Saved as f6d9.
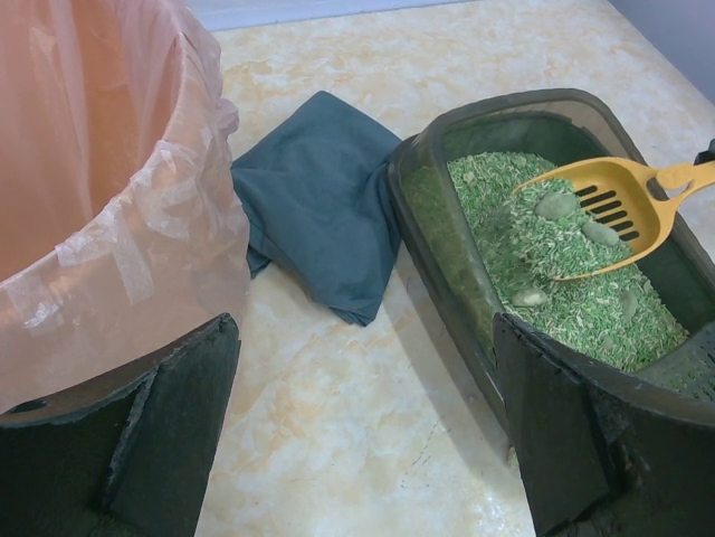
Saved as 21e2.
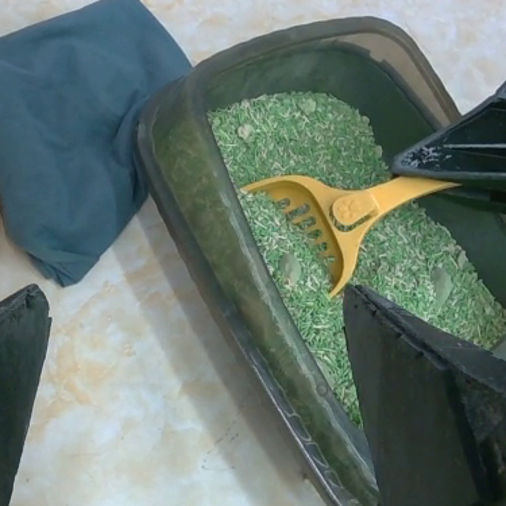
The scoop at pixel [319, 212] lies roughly 25.0cm from the fingertips.
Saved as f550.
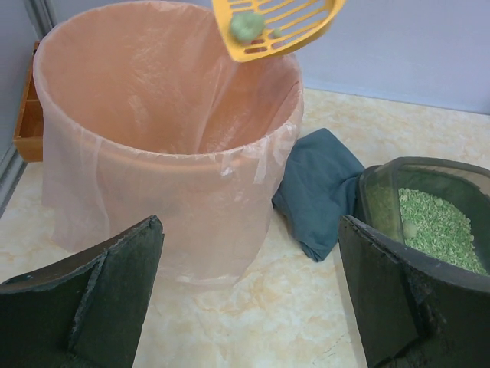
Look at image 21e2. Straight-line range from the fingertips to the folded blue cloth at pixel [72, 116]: 28.0cm.
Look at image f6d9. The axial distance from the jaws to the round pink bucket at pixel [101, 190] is 14.4cm.
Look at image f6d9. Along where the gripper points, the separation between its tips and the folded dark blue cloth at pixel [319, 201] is 23.7cm.
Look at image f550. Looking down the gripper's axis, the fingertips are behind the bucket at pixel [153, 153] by 6.7cm.
